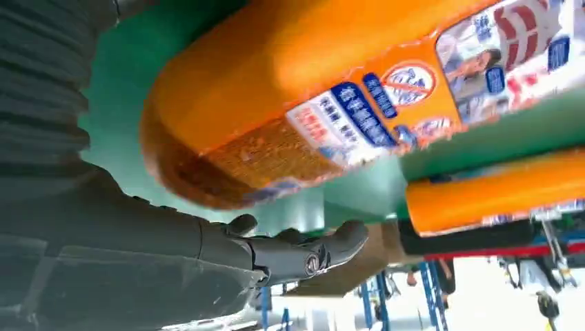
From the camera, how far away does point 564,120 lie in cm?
27.4

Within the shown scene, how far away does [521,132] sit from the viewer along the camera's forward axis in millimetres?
292

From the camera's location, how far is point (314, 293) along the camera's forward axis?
69.8 centimetres

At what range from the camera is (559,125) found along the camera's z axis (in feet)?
0.932

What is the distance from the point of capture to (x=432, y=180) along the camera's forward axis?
39.8cm

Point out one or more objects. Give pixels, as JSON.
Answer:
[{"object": "orange bottle", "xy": [310, 103]}]

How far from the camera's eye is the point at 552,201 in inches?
12.93

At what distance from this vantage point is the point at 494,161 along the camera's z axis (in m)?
0.367
